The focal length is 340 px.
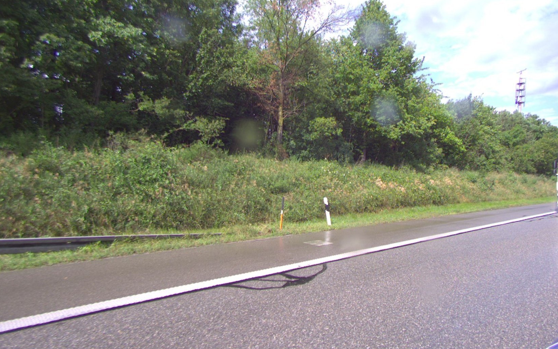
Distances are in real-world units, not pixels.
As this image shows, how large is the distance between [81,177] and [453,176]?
2651 centimetres

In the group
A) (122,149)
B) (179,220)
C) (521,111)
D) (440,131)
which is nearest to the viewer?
(179,220)

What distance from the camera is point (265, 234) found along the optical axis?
378 inches

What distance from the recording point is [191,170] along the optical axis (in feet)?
43.4

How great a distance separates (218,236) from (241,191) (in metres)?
4.72

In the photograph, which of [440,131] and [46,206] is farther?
[440,131]

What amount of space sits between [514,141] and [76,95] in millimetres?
62968

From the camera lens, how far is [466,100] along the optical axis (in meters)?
43.8

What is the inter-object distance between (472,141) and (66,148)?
3702cm

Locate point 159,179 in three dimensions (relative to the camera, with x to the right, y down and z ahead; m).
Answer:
(-4.02, 0.18, 11.49)

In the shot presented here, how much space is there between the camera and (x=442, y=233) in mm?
9827

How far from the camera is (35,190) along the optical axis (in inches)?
374

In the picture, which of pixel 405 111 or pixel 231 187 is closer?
pixel 231 187

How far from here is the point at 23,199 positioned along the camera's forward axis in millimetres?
9173

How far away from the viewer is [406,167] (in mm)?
26873

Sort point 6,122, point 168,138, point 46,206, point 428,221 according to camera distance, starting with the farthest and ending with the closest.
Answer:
point 168,138 → point 6,122 → point 428,221 → point 46,206

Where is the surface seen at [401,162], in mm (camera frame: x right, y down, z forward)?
(11137, -1015, 30403)

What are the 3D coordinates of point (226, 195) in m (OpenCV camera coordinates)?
(-2.03, 0.77, 13.05)

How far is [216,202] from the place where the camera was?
41.2 feet

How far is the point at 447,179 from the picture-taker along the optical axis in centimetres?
2557

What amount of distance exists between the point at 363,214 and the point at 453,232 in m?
6.33

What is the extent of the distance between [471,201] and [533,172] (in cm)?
3514
